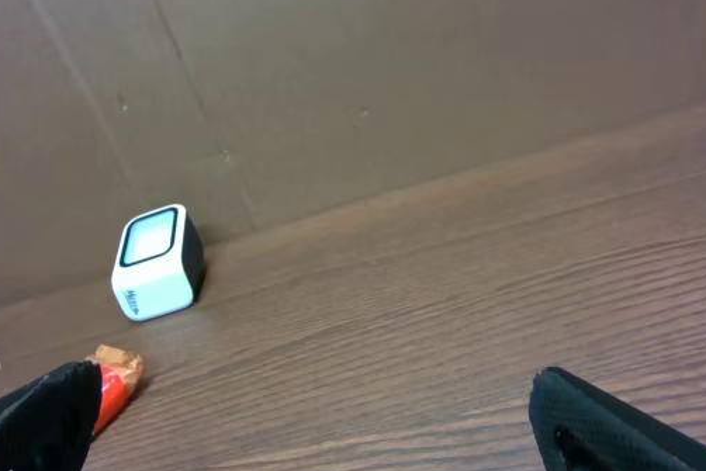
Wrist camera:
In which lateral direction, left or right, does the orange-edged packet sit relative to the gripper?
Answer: left
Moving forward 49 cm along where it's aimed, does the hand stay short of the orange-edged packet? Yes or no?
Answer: no
